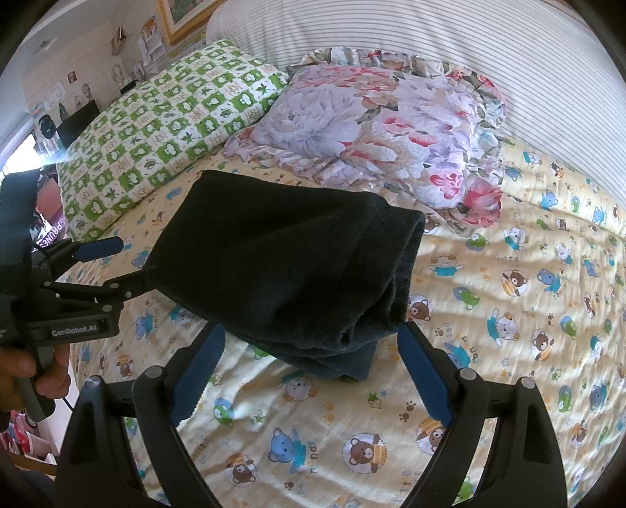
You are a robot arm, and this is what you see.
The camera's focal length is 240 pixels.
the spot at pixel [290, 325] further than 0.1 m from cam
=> yes
